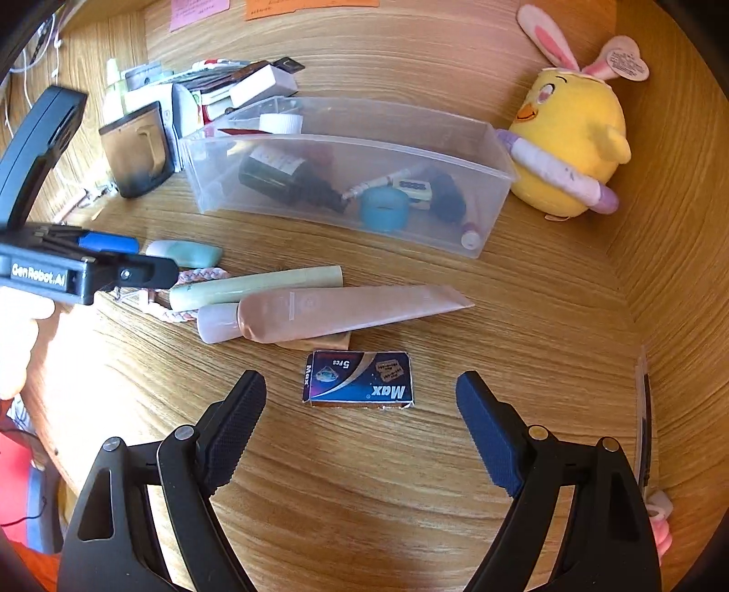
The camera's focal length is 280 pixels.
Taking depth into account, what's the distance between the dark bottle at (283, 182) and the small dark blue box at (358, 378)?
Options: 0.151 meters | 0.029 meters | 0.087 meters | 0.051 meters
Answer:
0.151 meters
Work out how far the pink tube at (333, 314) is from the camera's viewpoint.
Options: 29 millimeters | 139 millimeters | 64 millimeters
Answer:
139 millimeters
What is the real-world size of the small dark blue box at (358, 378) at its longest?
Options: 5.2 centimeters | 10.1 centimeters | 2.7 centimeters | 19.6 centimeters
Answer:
5.2 centimeters
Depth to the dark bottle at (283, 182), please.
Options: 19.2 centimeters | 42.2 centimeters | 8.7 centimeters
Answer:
19.2 centimeters
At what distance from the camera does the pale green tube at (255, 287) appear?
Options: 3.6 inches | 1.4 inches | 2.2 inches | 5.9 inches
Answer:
5.9 inches
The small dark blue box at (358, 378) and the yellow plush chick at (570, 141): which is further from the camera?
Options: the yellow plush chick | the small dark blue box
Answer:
the yellow plush chick
